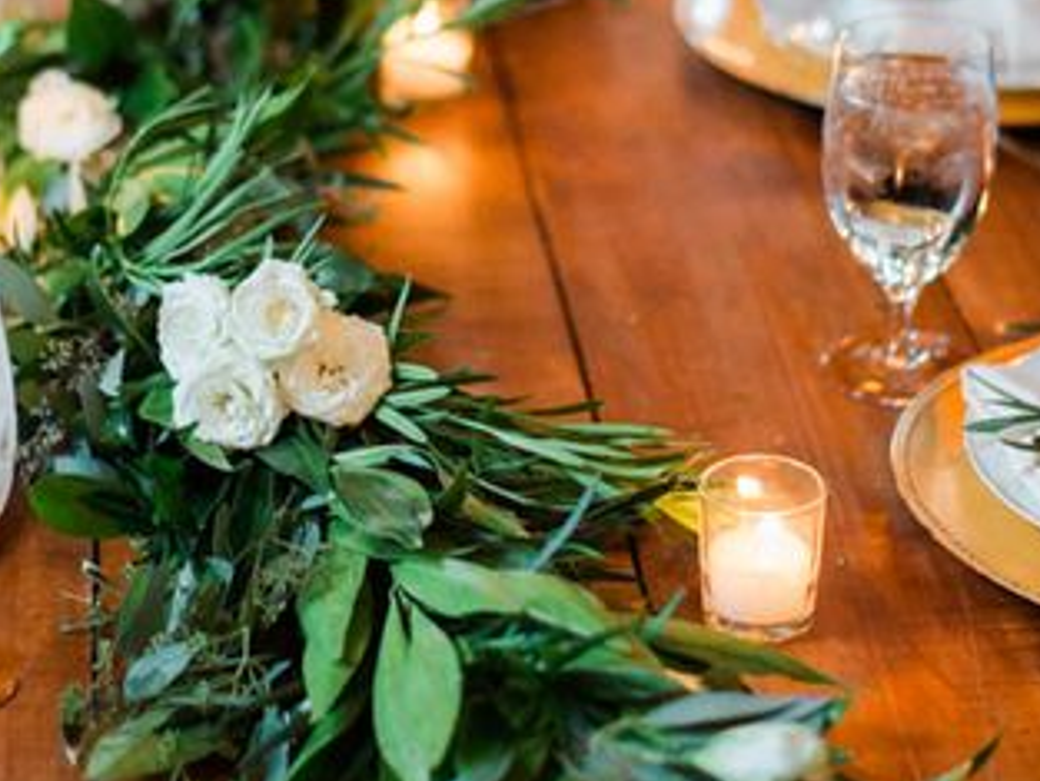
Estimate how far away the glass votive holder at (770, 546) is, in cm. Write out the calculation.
Endpoints: (762, 452), (762, 637)
Physical span ≈ 7.8 cm
Apparent span = 637 − 452 = 185 px
Focal length ≈ 2960 px
Distance from the camera = focal length × physical span / apparent span = 2960 × 7.8 / 185 = 124.8 cm
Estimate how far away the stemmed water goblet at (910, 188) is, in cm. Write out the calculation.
Endpoints: (918, 17), (890, 405)
Physical span ≈ 18.3 cm
Apparent span = √((918 − 890)² + (405 − 17)²) = 389 px
Distance from the camera = focal length × physical span / apparent span = 2960 × 18.3 / 389 = 139.2 cm
